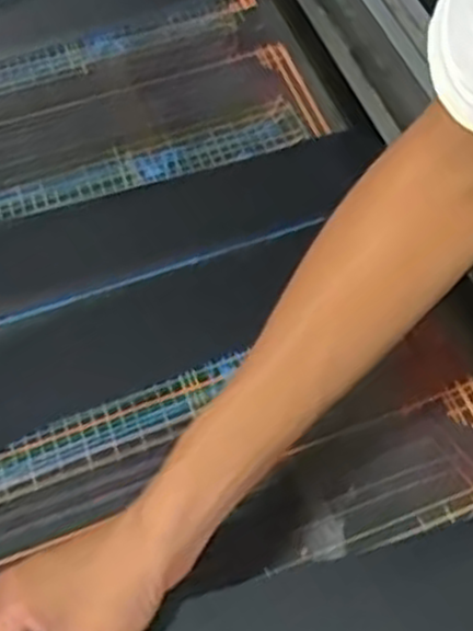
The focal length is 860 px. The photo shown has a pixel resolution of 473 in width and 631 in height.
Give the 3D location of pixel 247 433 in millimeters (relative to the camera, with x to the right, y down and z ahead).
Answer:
(6, 58, 439)

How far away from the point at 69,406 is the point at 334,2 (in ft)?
1.642

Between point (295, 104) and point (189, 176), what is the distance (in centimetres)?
12.5

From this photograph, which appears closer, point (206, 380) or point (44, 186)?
point (206, 380)

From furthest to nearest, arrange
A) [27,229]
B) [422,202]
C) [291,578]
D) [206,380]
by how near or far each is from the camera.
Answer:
[27,229] > [206,380] > [291,578] > [422,202]

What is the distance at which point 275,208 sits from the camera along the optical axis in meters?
0.718

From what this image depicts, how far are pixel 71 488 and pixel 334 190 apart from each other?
1.031 ft

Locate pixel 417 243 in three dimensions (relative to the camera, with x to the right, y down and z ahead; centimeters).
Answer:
(9.2, -3.7, 43.0)

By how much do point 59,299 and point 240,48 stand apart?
32.4 cm

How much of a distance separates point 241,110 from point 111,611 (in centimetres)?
49.0

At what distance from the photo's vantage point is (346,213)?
0.443 meters

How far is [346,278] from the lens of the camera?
436 millimetres

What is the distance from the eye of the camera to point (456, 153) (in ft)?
1.355

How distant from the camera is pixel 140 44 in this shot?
33.23 inches

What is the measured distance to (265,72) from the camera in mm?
811

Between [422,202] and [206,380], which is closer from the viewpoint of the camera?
[422,202]

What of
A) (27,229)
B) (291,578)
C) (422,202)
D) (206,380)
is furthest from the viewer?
(27,229)

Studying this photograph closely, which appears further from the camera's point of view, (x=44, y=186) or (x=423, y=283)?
(x=44, y=186)

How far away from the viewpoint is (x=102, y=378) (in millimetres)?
694

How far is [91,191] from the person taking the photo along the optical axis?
29.30 inches

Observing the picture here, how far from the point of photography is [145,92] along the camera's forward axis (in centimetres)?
80.8

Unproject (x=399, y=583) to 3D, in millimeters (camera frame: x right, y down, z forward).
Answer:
(86, 139, 464)

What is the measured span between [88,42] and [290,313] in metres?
0.518
